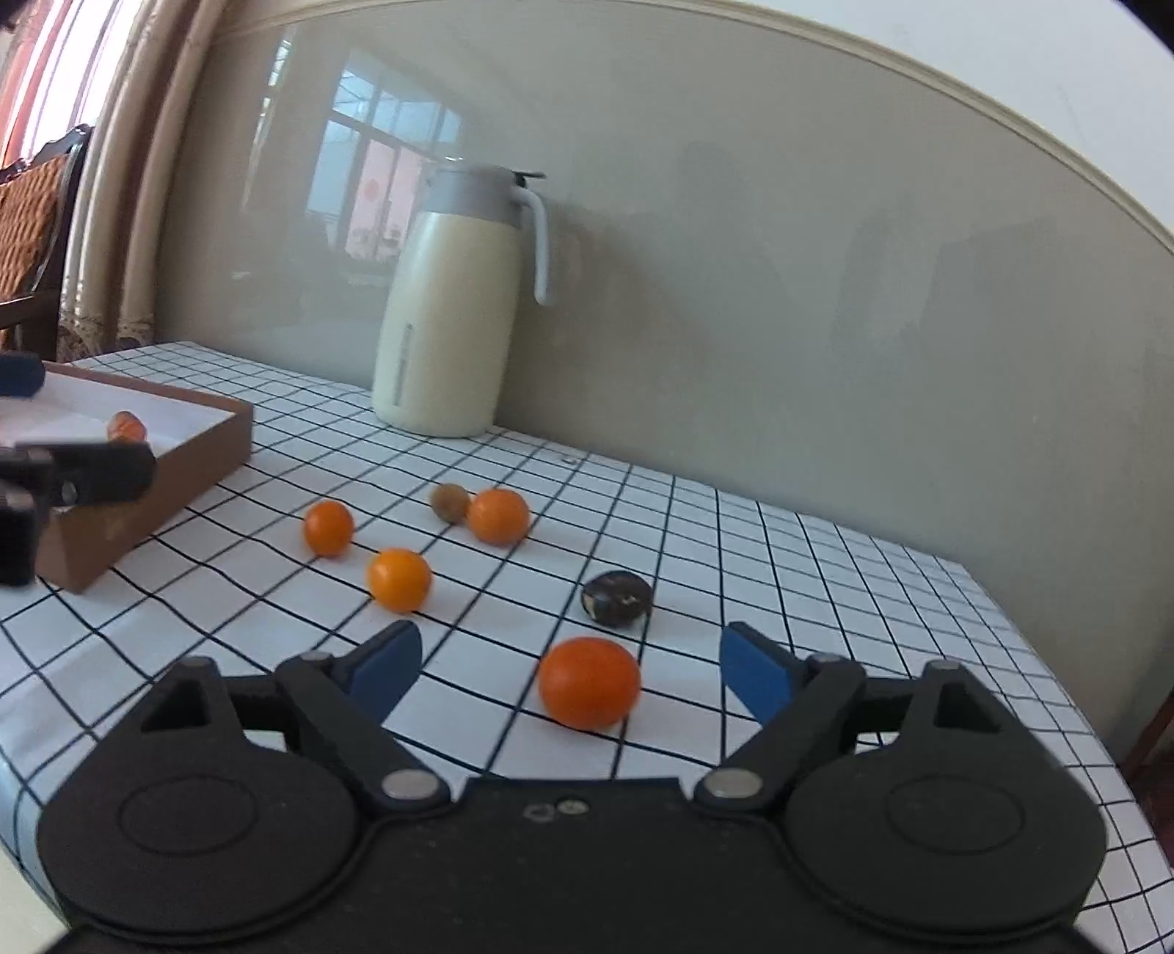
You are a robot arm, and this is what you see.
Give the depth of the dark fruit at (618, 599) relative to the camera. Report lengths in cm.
29
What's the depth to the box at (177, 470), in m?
0.28
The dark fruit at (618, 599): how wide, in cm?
4
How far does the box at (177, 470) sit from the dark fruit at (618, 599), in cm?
28
